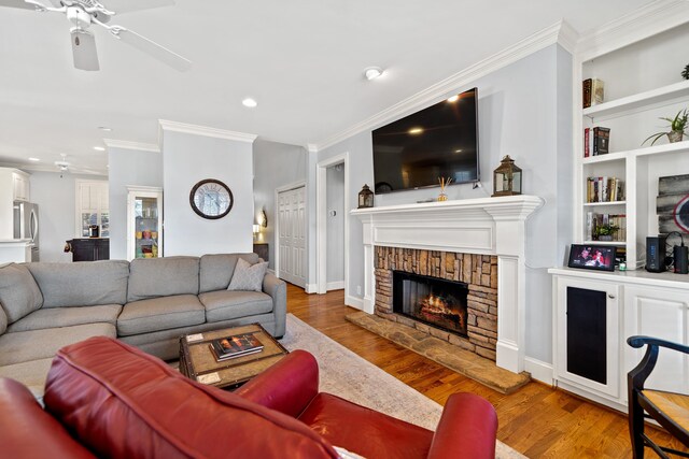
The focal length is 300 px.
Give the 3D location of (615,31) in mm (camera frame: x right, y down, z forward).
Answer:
(1926, -1409, 2164)

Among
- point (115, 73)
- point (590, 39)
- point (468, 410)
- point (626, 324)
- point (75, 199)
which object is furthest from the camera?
point (75, 199)

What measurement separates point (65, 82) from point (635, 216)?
16.5 feet

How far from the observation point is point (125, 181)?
517 cm

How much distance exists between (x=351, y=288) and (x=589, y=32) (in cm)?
364

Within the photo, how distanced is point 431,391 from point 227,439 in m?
2.11

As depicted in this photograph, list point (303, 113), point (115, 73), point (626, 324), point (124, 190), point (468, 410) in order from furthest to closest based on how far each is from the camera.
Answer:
point (124, 190)
point (303, 113)
point (115, 73)
point (626, 324)
point (468, 410)

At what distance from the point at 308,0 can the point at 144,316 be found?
2699 millimetres

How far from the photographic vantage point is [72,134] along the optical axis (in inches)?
185

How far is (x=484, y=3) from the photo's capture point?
1.96m

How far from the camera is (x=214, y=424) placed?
482mm

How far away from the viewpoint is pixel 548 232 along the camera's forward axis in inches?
90.3

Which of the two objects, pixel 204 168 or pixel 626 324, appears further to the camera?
pixel 204 168

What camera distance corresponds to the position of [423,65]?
8.82 ft

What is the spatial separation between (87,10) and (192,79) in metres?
1.29

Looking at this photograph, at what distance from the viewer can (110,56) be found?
2.52 metres

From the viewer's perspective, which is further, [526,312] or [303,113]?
[303,113]

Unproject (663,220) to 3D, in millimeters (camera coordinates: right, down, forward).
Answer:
(2185, -59, 2082)

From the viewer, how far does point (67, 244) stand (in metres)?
6.79

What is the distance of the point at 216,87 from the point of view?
121 inches

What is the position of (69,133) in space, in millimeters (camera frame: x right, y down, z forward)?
(-4199, -1463, 4645)

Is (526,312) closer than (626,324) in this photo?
No

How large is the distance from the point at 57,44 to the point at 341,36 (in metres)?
2.21
